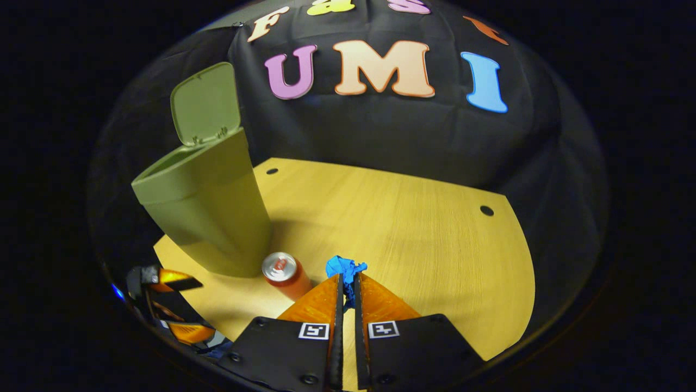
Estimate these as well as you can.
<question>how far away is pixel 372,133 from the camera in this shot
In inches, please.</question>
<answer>24.2 in or so.</answer>
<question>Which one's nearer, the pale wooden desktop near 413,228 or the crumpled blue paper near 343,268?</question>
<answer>The crumpled blue paper is closer.</answer>
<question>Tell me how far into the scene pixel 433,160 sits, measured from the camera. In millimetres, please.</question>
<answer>Pixel 433,160 sits about 584 mm away.</answer>
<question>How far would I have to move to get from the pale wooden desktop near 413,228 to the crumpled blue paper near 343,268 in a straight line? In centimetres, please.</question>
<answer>About 33.0 cm.</answer>
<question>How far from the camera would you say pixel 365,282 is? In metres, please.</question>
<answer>The camera is 0.127 m from pixel 365,282.</answer>
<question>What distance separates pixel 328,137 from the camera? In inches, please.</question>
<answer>Depth: 27.5 in.</answer>
